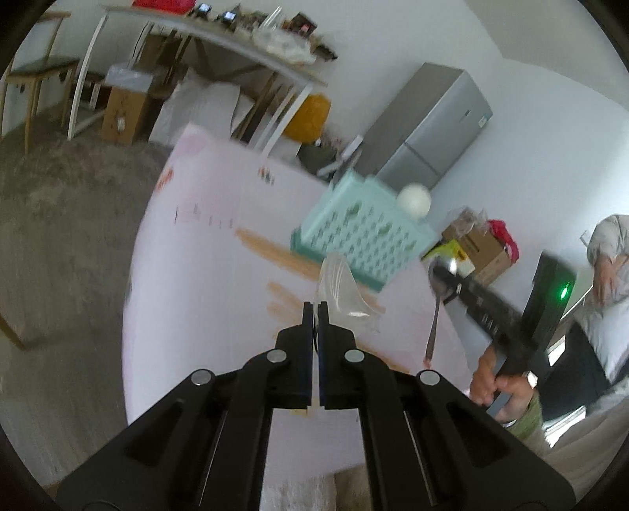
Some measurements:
Q: I need the actual distance from the spot at (348, 392) to the spot at (497, 272), not the on-screen one.
A: About 179.3 centimeters.
Q: Estimate how far from the lens the spot at (199, 106) is.
A: About 112.2 centimeters.
Q: Tell me: the spot at (224, 98) or the spot at (360, 374), which is nearer the camera?
A: The spot at (360, 374).
Q: Checking: how far is the spot at (497, 272) from my camera right now?
A: About 133.6 centimeters.
Q: Tell me which of the spot at (348, 392) and the spot at (223, 220) is more distant from the lens.
A: The spot at (223, 220).
